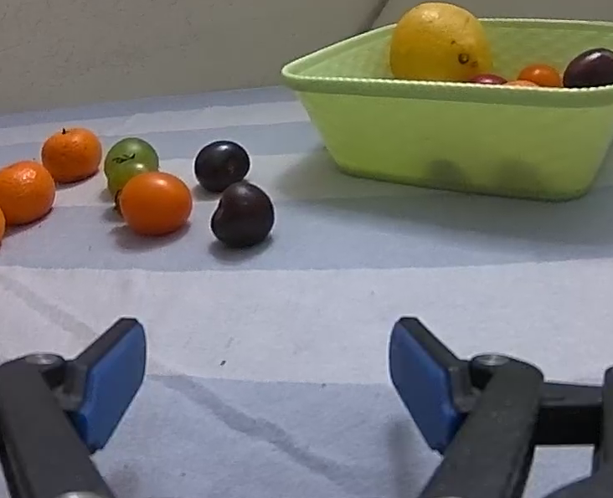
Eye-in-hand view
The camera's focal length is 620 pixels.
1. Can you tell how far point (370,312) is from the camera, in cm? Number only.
21.1
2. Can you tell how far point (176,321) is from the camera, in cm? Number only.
22.1
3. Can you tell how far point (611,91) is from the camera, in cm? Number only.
21.2
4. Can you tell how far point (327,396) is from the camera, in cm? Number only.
17.9
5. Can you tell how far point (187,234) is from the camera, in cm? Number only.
27.8
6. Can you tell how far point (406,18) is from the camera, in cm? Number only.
35.3
